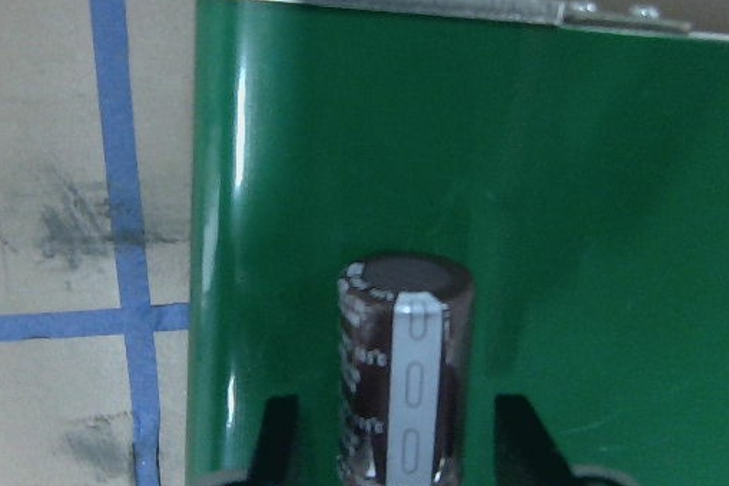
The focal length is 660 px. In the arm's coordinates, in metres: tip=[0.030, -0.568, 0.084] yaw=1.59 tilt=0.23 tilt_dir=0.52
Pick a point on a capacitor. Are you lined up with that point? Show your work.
Capacitor: pixel (404, 304)
Spot straight below the gripper: (394, 433)
Error right in the image ≈ -0.002 m
Error up in the image ≈ 0.043 m
Image right, in the arm's axes = (cos(yaw), sin(yaw)) = (cos(1.59), sin(1.59)) = (-0.019, 1.000)
Image up, in the arm's axes = (-sin(yaw), cos(yaw)) = (-1.000, -0.019)
Move = error right × image right + error up × image up = -0.002 × (-0.019, 1.000) + 0.043 × (-1.000, -0.019) = (-0.043, -0.003) m
Goal = tip + move = (0.030, -0.568) + (-0.043, -0.003) = (-0.013, -0.571) m
Length of the move = √((-0.043)² + (-0.003)²) = 0.043 m
Lined up (within 0.02 m)? 0.043 ≥ 0.02, so no
